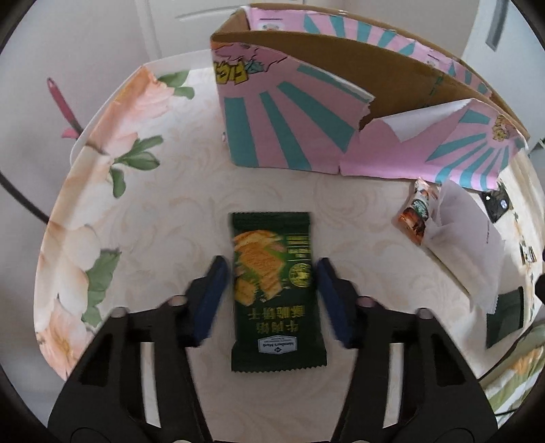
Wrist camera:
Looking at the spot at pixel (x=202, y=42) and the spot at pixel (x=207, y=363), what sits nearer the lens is the spot at pixel (x=207, y=363).
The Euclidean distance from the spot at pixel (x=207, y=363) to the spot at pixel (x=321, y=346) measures 6.6 centimeters.
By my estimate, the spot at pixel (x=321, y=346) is 9.7 centimeters from the camera.
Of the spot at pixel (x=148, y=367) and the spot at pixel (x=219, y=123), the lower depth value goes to the spot at pixel (x=148, y=367).
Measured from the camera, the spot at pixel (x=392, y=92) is 9.0 centimeters away.
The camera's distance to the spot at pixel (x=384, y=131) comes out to 11.4 centimeters.
